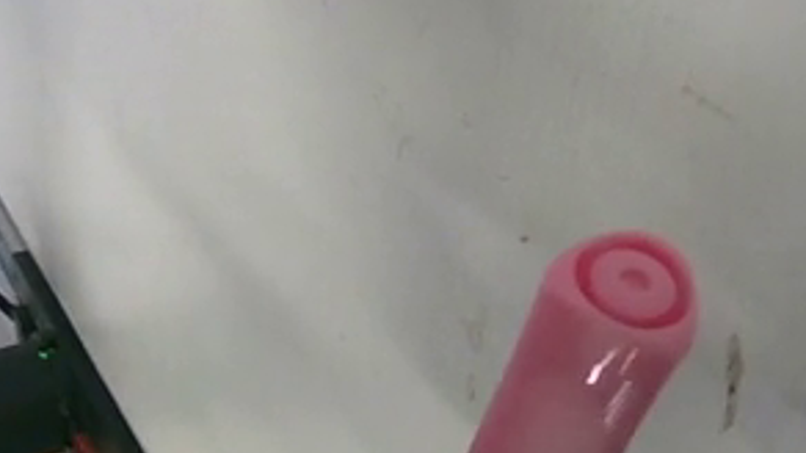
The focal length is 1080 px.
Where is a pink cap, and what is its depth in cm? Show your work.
Pixel: (603, 341)
Edges: (521, 337), (643, 413)
Apparent size = sqrt((643 - 521)**2 + (413 - 337)**2) = 144 px
Physical size ~ 1.2 cm
Distance = focal length * physical size / apparent size = 1080 * 1.2 / 144 = 9.0 cm
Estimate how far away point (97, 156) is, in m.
0.432
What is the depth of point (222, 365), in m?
0.360
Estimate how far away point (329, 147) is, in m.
0.253
